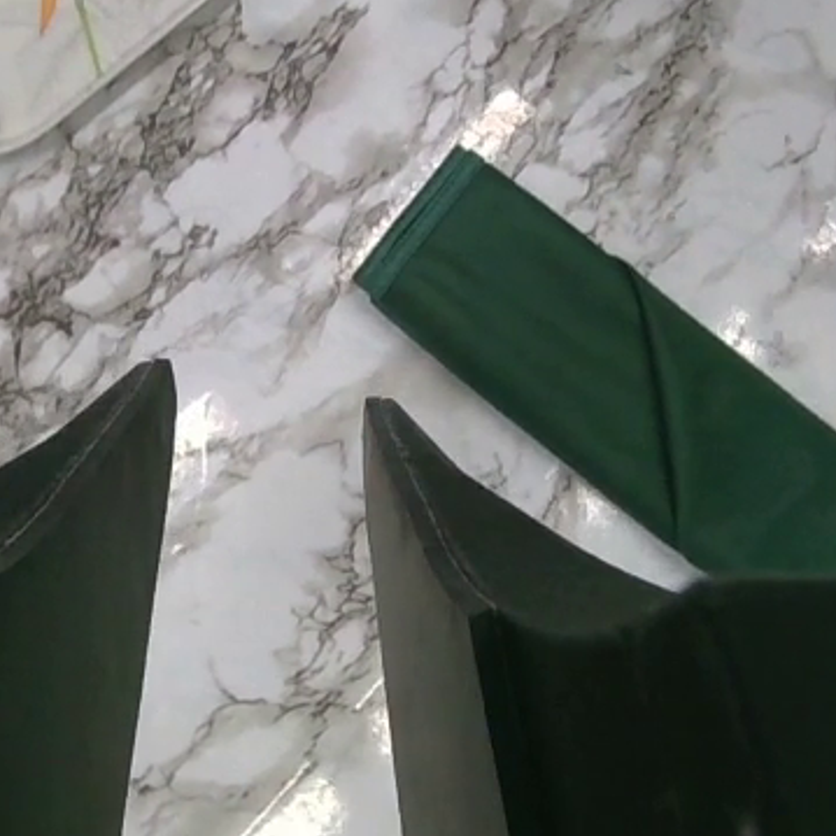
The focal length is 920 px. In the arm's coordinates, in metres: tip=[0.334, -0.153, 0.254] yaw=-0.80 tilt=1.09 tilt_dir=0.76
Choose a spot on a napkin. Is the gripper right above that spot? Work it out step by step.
Napkin: pixel (539, 317)
Going straight down, the gripper lands at: (269, 471)
Error right in the image ≈ 0.108 m
Error up in the image ≈ 0.060 m
Image right, in the arm's axes = (cos(yaw), sin(yaw)) = (cos(-0.80), sin(-0.80)) = (0.697, -0.717)
Image up, in the arm's axes = (-sin(yaw), cos(yaw)) = (0.717, 0.697)
Move = error right · image right + error up · image up = 0.108 · (0.697, -0.717) + 0.060 · (0.717, 0.697) = (0.118, -0.036) m
Target = tip + move = (0.334, -0.153) + (0.118, -0.036) = (0.452, -0.189) m
Distance to move = √(0.118² + (-0.036)²) = 0.123 m
Lined up (within 0.02 m)? 0.123 ≥ 0.02, so no
